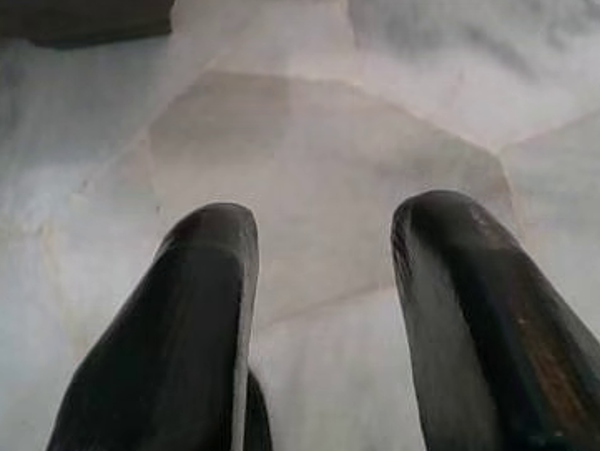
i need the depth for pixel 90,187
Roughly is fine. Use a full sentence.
Relative to the camera, pixel 90,187 sits at a depth of 66cm.

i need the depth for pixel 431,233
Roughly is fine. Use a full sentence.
Relative to the camera, pixel 431,233 sits at a depth of 9cm.

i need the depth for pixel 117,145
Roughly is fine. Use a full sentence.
Relative to the camera, pixel 117,145 sits at a depth of 66cm.

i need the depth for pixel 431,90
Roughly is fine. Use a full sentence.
Relative to the camera, pixel 431,90 sits at a depth of 66cm.

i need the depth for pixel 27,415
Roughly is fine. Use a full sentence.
Relative to the camera, pixel 27,415 sits at a depth of 65cm.

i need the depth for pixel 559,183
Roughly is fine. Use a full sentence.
Relative to the camera, pixel 559,183 sits at a depth of 66cm.

